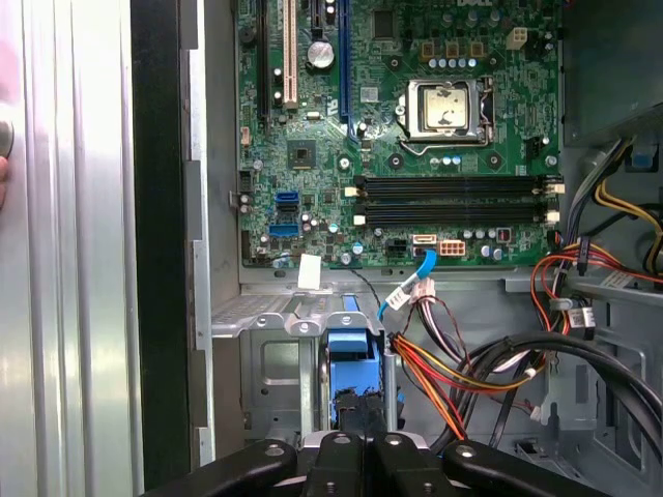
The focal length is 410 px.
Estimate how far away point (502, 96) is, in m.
0.31
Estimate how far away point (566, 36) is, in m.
0.32
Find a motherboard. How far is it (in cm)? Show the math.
Pixel: (397, 126)
Edges: (239, 134), (557, 134)
Size in pixels = 557 - 239 = 318 px
Physical size ≈ 24.6 cm
Distance = focal length · physical size / size in pixels = 410 · 24.6 / 318 = 31.7 cm
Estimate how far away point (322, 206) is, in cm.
31.7
